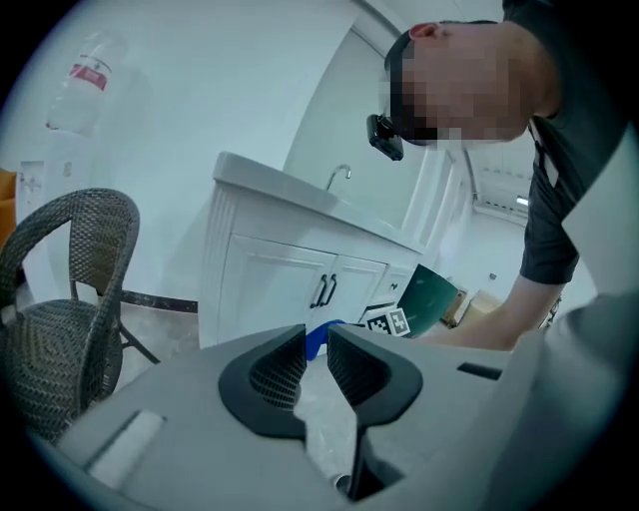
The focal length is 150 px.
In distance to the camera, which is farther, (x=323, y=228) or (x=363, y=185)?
(x=363, y=185)

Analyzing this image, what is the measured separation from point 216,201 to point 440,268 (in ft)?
12.038

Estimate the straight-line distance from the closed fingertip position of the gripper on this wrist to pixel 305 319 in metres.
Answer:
0.411

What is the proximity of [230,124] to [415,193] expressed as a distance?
6.651ft

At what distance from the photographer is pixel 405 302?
3.295 feet

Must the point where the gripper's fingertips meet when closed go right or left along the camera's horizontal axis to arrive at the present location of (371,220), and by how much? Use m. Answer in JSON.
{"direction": "right", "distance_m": 0.149}

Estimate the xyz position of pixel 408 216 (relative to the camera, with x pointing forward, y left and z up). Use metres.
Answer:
(1.729, -1.143, 0.459)

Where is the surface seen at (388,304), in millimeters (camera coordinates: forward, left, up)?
(779, -393, -298)

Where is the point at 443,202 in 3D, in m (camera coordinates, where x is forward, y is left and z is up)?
(2.263, -2.323, 0.933)

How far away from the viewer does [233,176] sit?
21.5 centimetres

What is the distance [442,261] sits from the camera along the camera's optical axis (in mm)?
2624

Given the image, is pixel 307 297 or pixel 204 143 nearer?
pixel 307 297

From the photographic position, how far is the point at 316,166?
95.8cm

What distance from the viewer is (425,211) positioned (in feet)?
5.356

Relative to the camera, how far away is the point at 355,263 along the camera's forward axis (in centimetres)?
50.2

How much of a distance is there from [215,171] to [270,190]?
3.96 inches

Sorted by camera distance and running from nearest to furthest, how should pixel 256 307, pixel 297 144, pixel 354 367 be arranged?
pixel 354 367 < pixel 256 307 < pixel 297 144

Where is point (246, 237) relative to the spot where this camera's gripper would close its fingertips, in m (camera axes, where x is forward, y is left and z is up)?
(0.184, 0.159, 0.085)

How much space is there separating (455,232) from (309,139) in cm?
335.3

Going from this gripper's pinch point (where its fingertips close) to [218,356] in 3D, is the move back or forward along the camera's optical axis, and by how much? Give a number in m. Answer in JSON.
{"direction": "back", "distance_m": 0.051}

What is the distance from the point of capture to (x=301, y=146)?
2.829 ft

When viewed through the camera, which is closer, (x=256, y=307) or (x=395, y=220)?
(x=256, y=307)

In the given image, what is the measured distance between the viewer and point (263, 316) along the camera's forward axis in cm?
38.8

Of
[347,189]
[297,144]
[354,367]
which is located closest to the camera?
[354,367]

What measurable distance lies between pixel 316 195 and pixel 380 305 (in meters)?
0.669

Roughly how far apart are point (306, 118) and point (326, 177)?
0.433 meters

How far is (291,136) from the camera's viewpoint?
0.680 m
